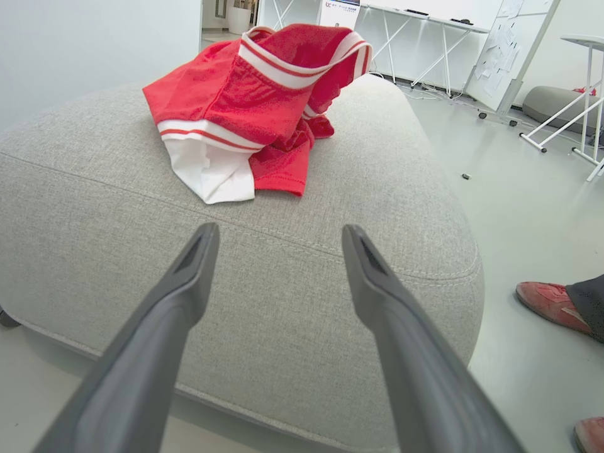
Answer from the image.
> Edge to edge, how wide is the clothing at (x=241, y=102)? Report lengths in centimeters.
Something like 12.8 centimeters.
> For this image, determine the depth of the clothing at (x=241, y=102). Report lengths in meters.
Its depth is about 0.237 meters.
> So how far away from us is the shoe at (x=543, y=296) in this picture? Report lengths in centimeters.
68.0 centimeters, roughly.
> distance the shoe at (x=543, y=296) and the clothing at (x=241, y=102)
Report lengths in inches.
Estimated: 32.6 inches.
